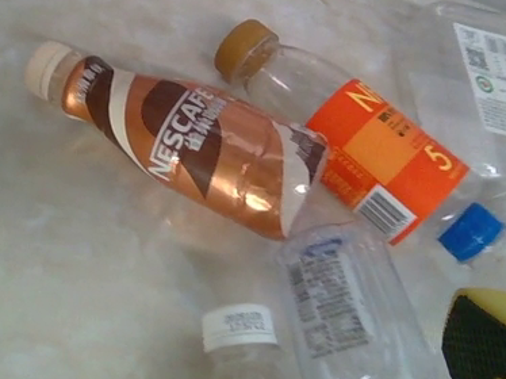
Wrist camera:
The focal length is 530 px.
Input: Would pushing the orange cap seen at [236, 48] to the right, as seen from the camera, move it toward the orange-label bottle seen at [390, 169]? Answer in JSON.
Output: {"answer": "yes"}
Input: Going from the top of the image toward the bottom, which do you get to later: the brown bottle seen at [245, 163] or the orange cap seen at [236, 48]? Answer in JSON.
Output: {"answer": "the brown bottle"}
